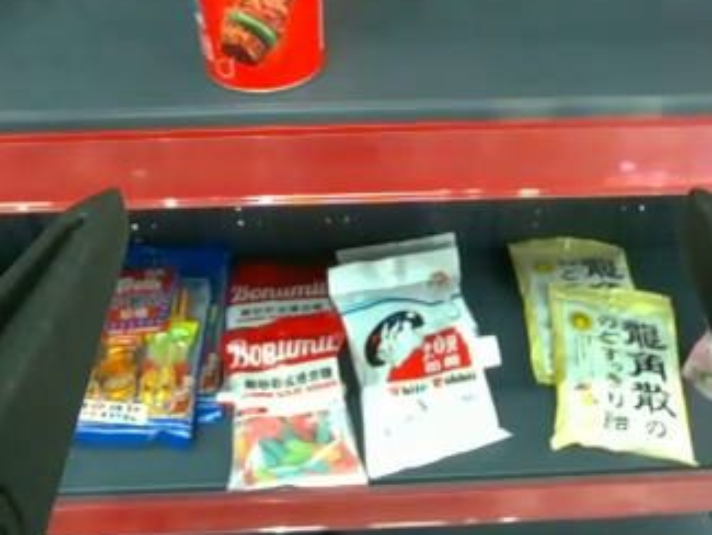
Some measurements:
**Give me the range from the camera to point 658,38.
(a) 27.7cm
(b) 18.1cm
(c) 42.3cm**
c

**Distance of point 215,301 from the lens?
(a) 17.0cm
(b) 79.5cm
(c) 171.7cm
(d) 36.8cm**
b

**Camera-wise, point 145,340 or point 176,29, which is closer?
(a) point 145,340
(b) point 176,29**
b

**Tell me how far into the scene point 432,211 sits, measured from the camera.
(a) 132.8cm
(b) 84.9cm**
b

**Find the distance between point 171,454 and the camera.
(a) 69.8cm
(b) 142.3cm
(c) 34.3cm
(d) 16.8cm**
a

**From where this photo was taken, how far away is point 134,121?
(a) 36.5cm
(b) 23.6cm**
a

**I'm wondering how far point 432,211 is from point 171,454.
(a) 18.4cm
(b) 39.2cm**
b

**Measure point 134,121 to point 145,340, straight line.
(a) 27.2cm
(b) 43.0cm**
b

